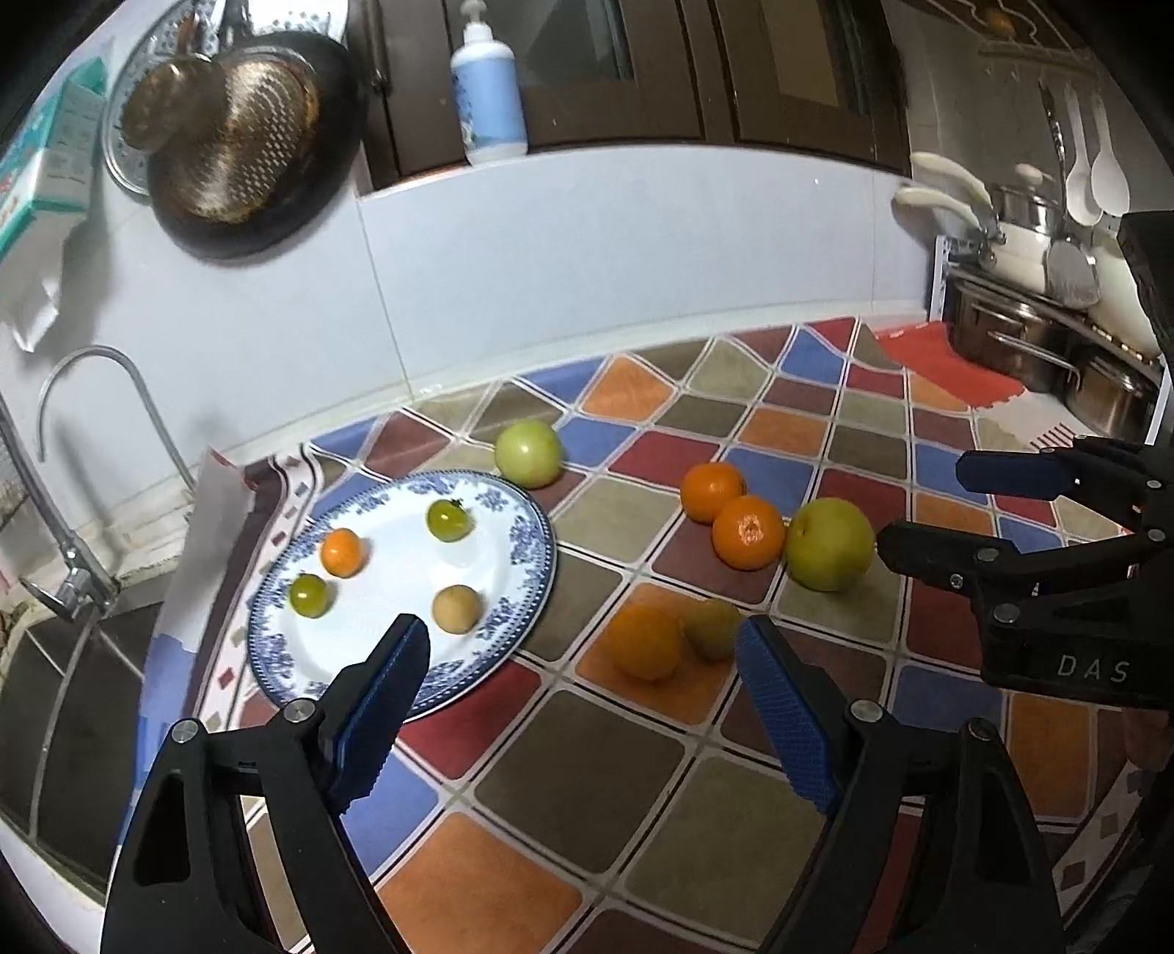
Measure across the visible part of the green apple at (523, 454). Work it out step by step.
Physical size ≈ 5.0 cm
Edges: (494, 454), (563, 454)
Size in pixels = 563 − 494 = 69 px
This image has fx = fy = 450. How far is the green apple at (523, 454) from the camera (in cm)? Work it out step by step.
Distance = focal length × physical size ÷ size in pixels = 450 × 5.0 ÷ 69 = 32.6 cm
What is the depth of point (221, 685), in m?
0.210
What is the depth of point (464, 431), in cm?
41.0
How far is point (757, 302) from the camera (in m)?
0.446
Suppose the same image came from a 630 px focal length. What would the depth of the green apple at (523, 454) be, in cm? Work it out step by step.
Distance = focal length × physical size ÷ size in pixels = 630 × 5.0 ÷ 69 = 45.7 cm
